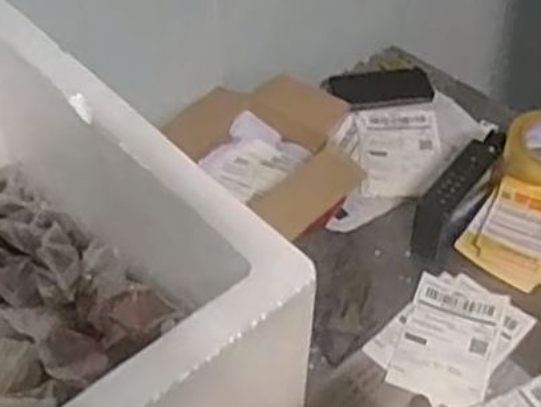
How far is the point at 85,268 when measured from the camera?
2.248 ft

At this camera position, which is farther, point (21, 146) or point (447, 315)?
point (447, 315)

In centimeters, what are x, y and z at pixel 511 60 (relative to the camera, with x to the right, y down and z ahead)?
(49.5, -29.4, 163.5)

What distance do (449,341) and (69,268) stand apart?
0.418m

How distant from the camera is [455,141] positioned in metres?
1.054

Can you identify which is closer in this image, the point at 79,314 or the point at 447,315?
the point at 79,314

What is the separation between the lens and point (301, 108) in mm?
1038

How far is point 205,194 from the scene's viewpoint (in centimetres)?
53.3

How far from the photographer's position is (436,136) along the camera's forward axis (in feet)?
3.482

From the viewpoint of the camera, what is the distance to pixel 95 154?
2.091ft

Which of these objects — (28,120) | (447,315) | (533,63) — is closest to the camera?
(28,120)

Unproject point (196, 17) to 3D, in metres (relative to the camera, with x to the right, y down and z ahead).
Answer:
(-0.089, -0.221, 0.945)

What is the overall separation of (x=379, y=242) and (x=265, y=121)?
8.91 inches

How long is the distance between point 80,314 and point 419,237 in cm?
42.2

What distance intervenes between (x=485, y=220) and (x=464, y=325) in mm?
139

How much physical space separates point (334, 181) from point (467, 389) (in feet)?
0.906

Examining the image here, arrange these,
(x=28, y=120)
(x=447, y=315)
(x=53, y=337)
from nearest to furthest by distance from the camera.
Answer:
(x=53, y=337), (x=28, y=120), (x=447, y=315)

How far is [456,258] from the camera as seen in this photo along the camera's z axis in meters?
0.920

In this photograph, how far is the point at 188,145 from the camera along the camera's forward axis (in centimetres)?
101.6

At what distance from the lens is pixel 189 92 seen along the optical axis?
3.296ft

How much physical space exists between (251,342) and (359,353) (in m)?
0.381

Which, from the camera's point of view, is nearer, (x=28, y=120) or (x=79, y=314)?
(x=79, y=314)

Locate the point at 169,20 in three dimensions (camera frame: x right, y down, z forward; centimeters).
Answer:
(-11.7, -21.2, 91.8)
